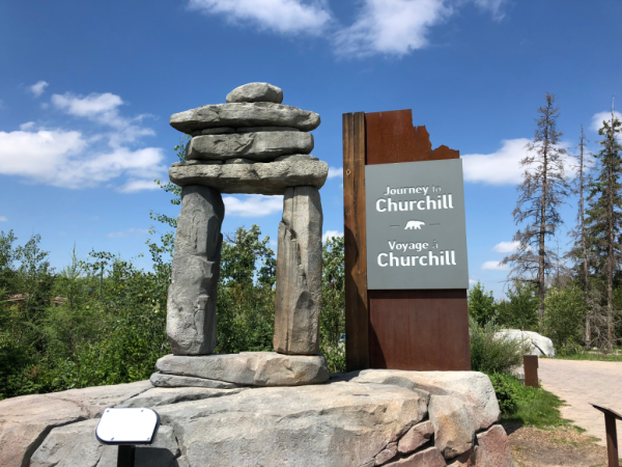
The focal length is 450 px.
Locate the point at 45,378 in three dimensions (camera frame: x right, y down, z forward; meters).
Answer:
(-4.53, 2.46, 7.61)

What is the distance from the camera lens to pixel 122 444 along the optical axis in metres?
2.88

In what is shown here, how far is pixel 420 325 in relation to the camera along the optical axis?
5.95 m

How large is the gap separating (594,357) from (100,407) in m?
20.0

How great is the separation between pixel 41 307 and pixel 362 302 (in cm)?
1035

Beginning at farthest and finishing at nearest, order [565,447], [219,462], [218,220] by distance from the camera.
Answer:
1. [565,447]
2. [218,220]
3. [219,462]

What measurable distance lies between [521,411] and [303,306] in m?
5.60

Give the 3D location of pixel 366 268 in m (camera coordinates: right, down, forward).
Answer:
(0.77, 0.48, 6.18)

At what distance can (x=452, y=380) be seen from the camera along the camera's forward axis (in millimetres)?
5281

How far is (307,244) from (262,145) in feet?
4.11

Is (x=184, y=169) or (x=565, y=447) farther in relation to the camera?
(x=565, y=447)

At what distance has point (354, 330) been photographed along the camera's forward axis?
6.12 metres

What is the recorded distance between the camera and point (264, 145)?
5.14 metres

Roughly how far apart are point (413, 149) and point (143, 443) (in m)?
5.00

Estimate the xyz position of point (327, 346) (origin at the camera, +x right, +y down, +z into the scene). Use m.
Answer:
(0.30, 2.11, 8.37)

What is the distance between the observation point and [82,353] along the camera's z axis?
7.66 metres

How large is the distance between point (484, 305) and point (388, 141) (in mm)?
15904

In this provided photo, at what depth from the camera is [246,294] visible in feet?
29.7

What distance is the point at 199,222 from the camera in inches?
201

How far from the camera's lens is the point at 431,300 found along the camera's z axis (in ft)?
19.5

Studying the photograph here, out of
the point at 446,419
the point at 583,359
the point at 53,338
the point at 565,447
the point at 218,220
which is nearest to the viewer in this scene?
the point at 446,419

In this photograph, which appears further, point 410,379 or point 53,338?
point 53,338
